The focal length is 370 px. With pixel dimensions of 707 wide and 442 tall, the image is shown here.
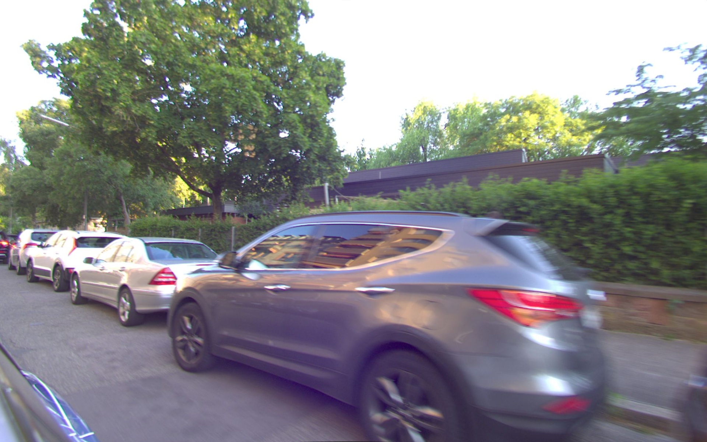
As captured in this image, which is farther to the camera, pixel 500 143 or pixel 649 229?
pixel 500 143

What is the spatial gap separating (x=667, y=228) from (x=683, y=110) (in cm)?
301

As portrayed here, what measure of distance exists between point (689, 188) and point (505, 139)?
91.8 ft

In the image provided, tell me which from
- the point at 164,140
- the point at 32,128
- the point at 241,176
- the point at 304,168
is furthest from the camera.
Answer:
the point at 32,128

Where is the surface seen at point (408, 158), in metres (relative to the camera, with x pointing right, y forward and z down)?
(8.30, 50.64, -8.17)

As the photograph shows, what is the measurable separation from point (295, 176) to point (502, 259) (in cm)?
1302

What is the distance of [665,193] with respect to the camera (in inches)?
221

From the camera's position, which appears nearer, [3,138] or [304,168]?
[304,168]

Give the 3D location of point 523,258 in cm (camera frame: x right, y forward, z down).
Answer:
(106, 222, 23)

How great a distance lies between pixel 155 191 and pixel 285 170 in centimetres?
1699

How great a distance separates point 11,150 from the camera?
41.1m

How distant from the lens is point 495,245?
227cm

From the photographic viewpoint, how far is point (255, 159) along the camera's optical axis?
13344 mm

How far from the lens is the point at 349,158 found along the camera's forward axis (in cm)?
1264

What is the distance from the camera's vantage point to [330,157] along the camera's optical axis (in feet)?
42.2

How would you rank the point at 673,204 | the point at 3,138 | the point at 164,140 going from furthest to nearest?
1. the point at 3,138
2. the point at 164,140
3. the point at 673,204

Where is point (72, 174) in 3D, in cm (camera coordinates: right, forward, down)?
(-1588, 2116, -255)

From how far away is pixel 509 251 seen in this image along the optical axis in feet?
7.46

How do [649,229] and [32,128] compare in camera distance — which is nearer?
[649,229]

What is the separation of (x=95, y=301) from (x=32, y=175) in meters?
28.2

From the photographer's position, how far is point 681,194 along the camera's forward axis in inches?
215

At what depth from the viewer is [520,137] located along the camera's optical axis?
109 ft

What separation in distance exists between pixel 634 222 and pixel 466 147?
3363 centimetres
